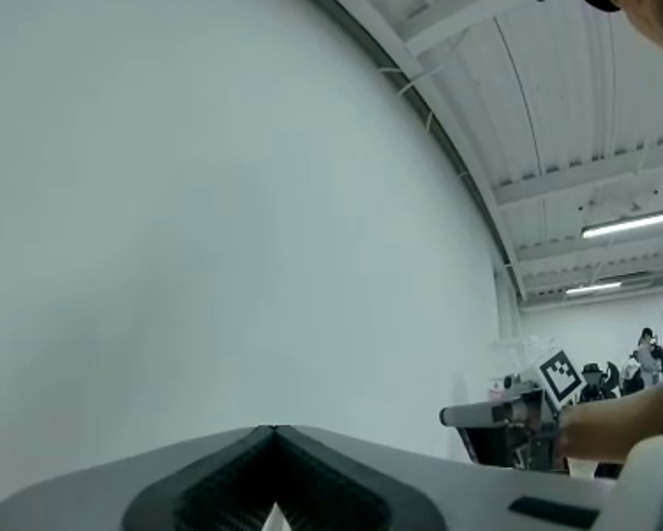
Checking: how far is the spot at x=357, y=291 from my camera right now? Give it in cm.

69.4

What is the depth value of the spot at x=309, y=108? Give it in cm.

73.4

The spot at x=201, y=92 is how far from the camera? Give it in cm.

45.7

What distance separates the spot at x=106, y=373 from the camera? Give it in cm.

23.8

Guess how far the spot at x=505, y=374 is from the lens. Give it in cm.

97.0

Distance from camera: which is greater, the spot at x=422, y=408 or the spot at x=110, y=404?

spot at x=422, y=408

